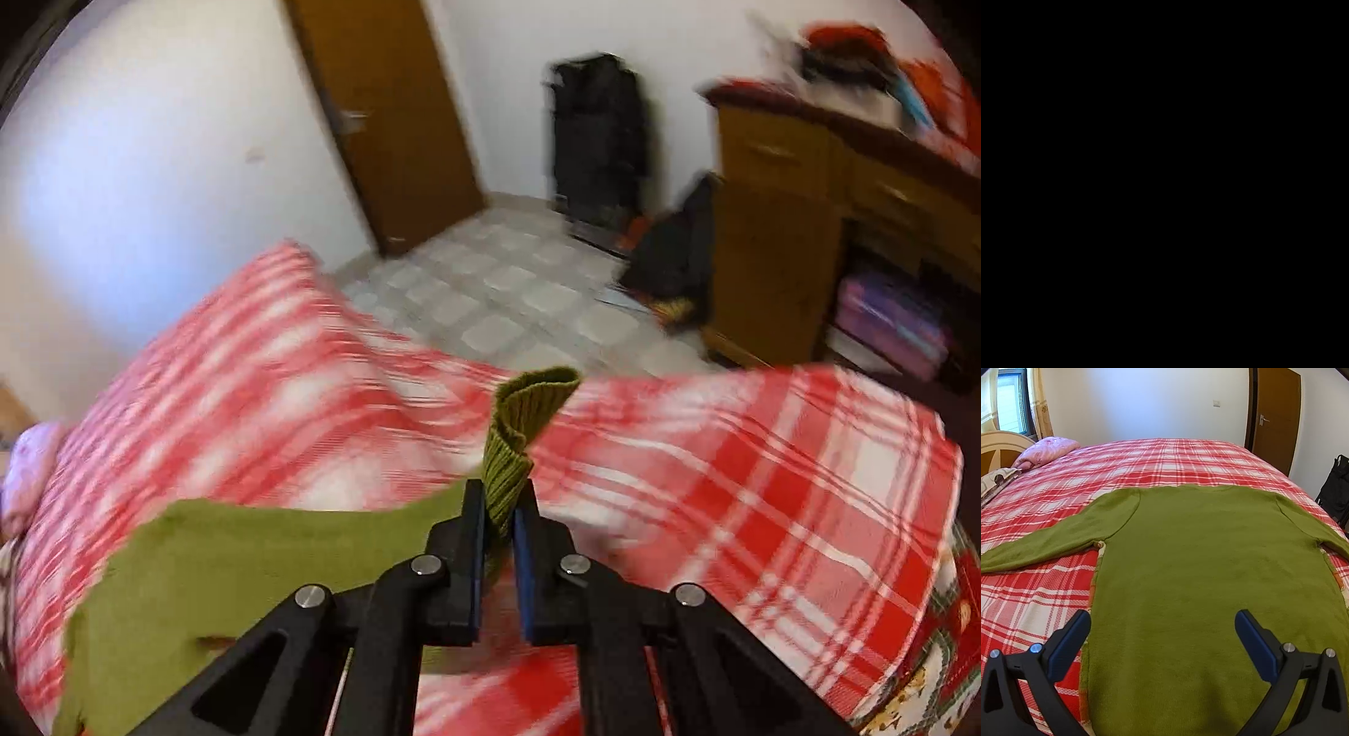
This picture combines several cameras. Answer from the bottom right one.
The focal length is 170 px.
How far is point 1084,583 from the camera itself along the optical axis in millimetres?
194

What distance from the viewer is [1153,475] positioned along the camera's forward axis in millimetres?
446

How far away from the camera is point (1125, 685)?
120 millimetres

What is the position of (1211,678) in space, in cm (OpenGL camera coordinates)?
(4.5, -11.7, -12.6)

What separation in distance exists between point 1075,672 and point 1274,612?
0.736 ft

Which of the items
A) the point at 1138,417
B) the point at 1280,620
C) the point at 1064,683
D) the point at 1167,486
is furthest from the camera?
the point at 1138,417

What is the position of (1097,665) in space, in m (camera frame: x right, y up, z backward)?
(-0.063, -0.106, -0.128)

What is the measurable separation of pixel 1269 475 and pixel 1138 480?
0.465 metres

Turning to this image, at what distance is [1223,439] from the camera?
1.801 meters

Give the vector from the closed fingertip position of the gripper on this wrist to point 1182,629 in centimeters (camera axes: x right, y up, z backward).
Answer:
(2.1, -3.5, -3.2)

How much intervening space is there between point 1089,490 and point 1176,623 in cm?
39.6

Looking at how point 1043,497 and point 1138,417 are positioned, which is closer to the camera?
point 1043,497

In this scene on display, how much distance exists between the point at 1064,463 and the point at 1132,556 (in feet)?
2.726

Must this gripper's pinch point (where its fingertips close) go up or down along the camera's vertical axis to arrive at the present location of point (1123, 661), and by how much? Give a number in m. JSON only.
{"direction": "down", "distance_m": 0.059}

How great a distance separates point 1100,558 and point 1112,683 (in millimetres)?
152

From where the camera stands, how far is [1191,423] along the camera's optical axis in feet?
5.487

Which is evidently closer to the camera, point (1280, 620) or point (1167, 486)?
point (1280, 620)

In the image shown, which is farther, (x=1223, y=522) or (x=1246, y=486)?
(x=1246, y=486)

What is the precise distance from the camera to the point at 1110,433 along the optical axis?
5.549 ft

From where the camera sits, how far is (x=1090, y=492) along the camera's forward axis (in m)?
0.395

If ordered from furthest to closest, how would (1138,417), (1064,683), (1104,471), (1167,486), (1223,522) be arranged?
(1138,417), (1104,471), (1167,486), (1223,522), (1064,683)

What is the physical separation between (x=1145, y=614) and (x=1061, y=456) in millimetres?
1287

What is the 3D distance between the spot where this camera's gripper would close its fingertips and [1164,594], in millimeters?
57

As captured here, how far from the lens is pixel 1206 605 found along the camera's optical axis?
178mm

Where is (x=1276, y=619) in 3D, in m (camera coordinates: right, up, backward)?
(0.128, -0.075, -0.158)

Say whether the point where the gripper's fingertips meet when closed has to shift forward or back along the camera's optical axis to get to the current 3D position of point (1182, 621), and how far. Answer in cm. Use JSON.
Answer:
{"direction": "forward", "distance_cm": 3.7}

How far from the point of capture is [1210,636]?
0.155m
